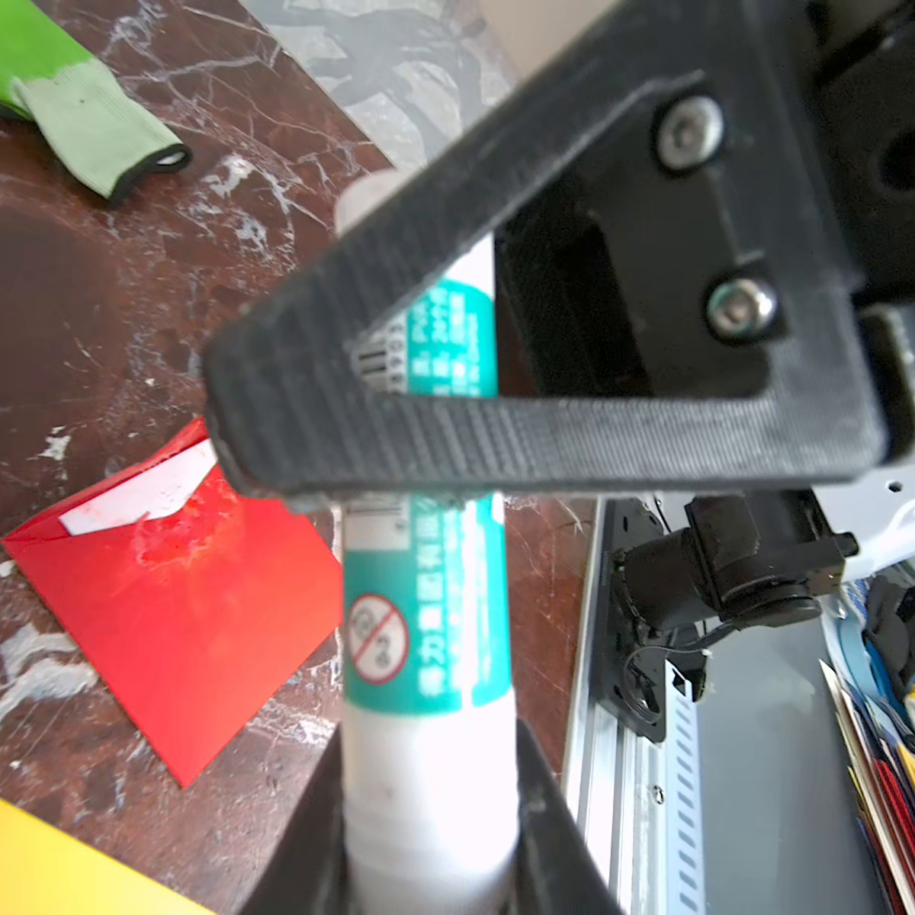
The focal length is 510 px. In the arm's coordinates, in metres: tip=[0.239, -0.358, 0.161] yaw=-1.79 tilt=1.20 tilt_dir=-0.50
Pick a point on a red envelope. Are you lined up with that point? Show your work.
Red envelope: pixel (196, 598)
Spot straight below the gripper: (199, 803)
Gap right in the picture ≈ -0.021 m
Gap up in the picture ≈ 0.068 m
Picture right, in the arm's axes = (cos(yaw), sin(yaw)) = (cos(-1.79), sin(-1.79)) = (-0.217, -0.976)
Picture up, in the arm's axes = (-sin(yaw), cos(yaw)) = (0.976, -0.217)
Move = gap right × picture right + gap up × picture up = -0.021 × (-0.217, -0.976) + 0.068 × (0.976, -0.217) = (0.071, 0.006) m
New position = tip + move = (0.239, -0.358) + (0.071, 0.006) = (0.310, -0.352) m
Length of the move = √(0.071² + 0.006²) = 0.071 m
Lined up (within 0.02 m)? 0.071 ≥ 0.02, so no
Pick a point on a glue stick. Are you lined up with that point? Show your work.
Glue stick: pixel (430, 773)
Spot straight below the gripper: (199, 803)
Gap right in the picture ≈ -0.021 m (as if seen from straight overhead; perspective puts the point's pixel right of the landing spot)
Gap up in the picture ≈ -0.009 m (as if seen from straight overhead; perspective puts the point's pixel above the landing spot)
Picture right, in the arm's axes = (cos(yaw), sin(yaw)) = (cos(-1.79), sin(-1.79)) = (-0.217, -0.976)
Picture up, in the arm's axes = (-sin(yaw), cos(yaw)) = (0.976, -0.217)
Move = gap right × picture right + gap up × picture up = -0.021 × (-0.217, -0.976) + (-0.009) × (0.976, -0.217) = (-0.004, 0.022) m
New position = tip + move = (0.239, -0.358) + (-0.004, 0.022) = (0.235, -0.336) m
Length of the move = √((-0.004)² + 0.022²) = 0.022 m
Lined up (within 0.02 m)? 0.022 ≥ 0.02, so no
